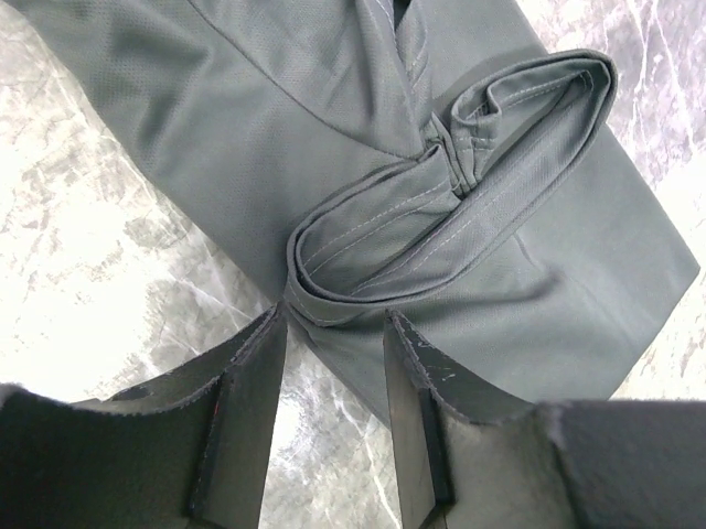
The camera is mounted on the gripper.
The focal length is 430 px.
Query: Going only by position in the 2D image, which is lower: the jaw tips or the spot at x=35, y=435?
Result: the spot at x=35, y=435
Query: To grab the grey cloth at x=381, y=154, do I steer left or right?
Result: right
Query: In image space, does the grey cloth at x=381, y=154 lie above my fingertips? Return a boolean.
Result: true
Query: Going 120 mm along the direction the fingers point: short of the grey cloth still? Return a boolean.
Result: false
